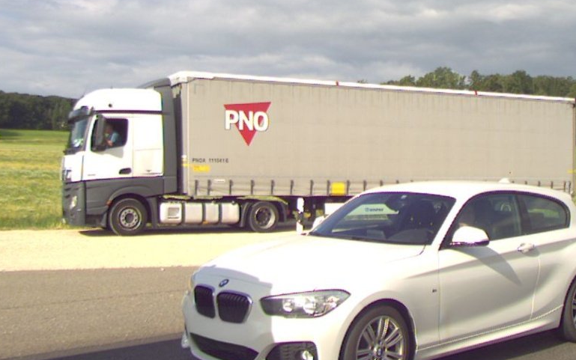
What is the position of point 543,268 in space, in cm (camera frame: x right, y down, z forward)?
(214, 71, 619)

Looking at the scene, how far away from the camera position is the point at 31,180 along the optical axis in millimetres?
57032

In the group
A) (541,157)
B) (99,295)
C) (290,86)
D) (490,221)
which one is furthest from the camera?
(541,157)

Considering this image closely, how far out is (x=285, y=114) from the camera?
2040 centimetres

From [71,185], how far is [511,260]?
47.8 ft

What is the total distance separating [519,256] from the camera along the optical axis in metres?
6.01

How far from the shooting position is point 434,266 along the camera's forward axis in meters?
5.29

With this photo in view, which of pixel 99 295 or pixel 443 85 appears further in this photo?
pixel 443 85

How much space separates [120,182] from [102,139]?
46.0 inches

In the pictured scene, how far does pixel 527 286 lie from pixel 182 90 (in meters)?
14.4

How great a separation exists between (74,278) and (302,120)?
1094cm

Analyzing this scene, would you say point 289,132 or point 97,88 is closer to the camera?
point 97,88

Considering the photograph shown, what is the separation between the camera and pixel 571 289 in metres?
6.47

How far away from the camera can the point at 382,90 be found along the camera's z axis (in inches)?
853

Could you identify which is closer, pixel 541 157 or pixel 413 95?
pixel 413 95

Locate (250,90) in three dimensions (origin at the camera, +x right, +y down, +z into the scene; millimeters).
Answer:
(-1002, -2335, 19940)

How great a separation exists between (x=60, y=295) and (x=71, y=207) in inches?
392

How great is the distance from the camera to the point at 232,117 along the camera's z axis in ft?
64.5

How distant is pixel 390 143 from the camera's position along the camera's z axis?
2174 centimetres

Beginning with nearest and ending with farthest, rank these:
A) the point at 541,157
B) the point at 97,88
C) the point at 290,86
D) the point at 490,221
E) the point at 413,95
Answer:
the point at 490,221
the point at 97,88
the point at 290,86
the point at 413,95
the point at 541,157

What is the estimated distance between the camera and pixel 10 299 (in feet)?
28.5

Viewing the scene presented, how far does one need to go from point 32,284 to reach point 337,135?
1235cm

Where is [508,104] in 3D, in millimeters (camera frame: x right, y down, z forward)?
(7050, -2324, 23594)
